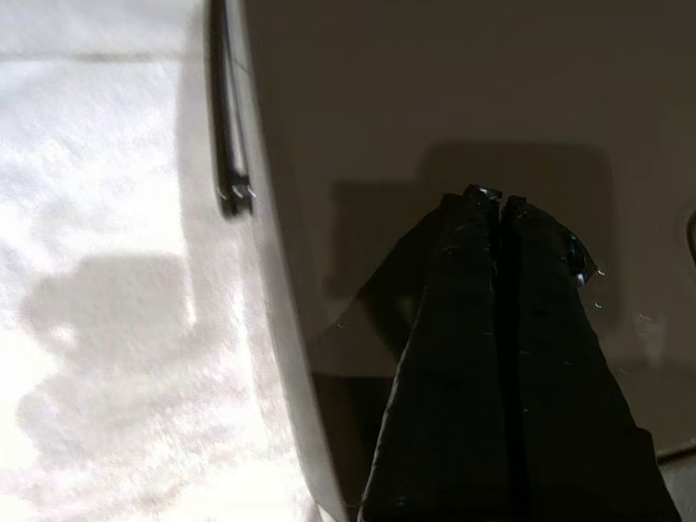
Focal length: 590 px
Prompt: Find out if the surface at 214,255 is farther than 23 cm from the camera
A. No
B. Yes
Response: B. Yes

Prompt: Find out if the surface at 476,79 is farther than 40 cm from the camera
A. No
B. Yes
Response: A. No

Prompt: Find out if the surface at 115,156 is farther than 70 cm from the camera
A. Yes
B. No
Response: B. No

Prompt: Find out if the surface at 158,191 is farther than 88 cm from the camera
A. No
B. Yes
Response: A. No

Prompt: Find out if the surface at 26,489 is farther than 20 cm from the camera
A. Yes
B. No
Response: A. Yes

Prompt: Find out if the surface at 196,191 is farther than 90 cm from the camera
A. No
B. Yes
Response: A. No

